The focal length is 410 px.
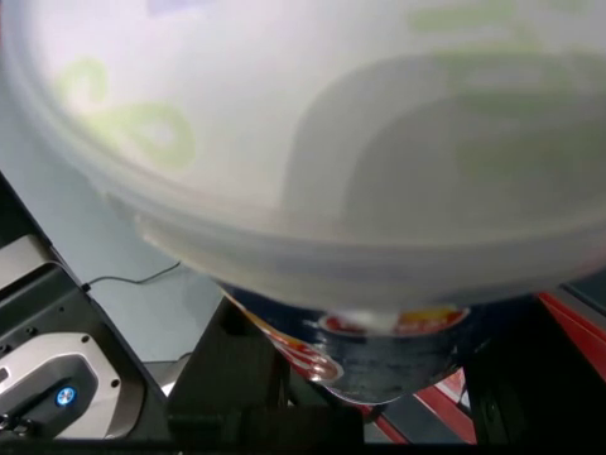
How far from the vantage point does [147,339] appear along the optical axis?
1229mm

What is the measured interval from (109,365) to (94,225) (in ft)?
3.752

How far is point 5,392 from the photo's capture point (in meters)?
0.426

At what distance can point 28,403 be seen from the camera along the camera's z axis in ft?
1.423

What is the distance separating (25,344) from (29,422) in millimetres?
76

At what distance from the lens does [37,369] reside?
434mm

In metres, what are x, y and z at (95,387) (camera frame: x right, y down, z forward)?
(-0.203, 0.157, 0.425)

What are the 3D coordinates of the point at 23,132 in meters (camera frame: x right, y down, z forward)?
(-1.077, -0.369, 1.698)

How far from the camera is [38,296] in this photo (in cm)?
46.9

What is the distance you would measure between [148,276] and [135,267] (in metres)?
0.058

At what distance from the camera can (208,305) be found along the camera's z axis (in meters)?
1.262

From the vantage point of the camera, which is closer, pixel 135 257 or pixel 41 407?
pixel 41 407

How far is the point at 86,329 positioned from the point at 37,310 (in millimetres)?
58

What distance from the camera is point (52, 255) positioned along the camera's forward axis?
484mm

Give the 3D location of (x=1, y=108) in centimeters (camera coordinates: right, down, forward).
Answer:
(-120.8, -48.1, 177.6)

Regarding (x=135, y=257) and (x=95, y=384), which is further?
(x=135, y=257)

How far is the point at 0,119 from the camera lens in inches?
68.49

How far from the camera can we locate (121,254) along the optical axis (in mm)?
1387

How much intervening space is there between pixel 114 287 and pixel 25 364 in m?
0.945

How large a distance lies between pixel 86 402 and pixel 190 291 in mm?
875
